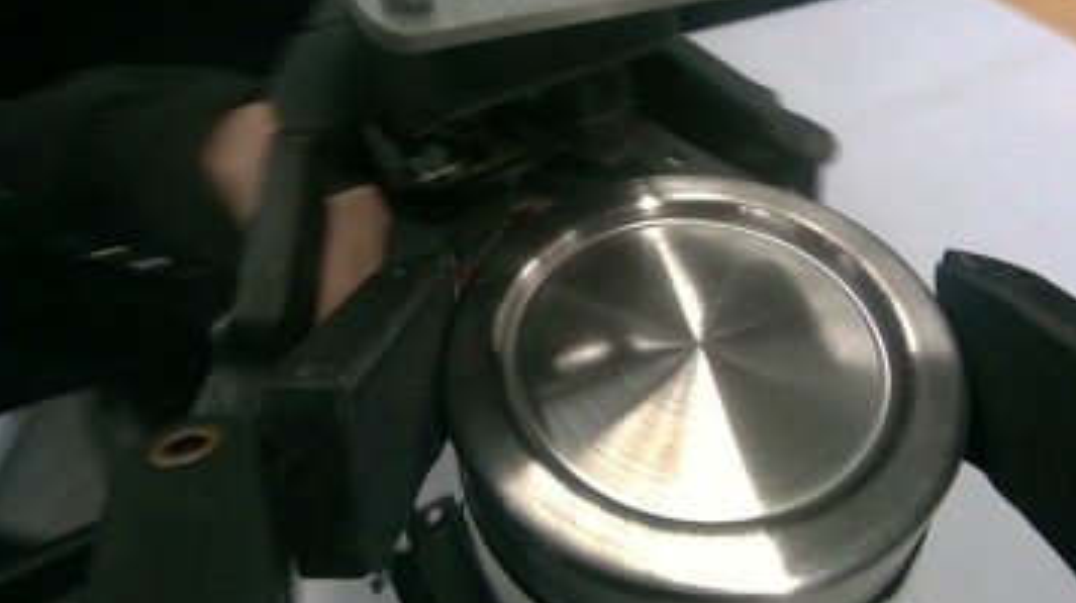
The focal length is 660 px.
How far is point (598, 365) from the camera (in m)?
0.078
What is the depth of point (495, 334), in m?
0.080
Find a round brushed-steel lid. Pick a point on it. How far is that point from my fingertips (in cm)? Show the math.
Where the fingertips would meet: at (687, 292), depth ≈ 11.2 cm
Round brushed-steel lid: at (704, 392), depth ≈ 7.6 cm
Ahead = object depth - fingertip depth = 7.6 - 11.2 = -3.6 cm
Right of the fingertips ≈ -0.1 cm
Down from the fingertips ≈ 0.9 cm
Straight-line distance = √(ahead² + right² + down²) = √((-3.6)² + (-0.1)² + 0.9²) = 3.7 cm
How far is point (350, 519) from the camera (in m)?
0.063
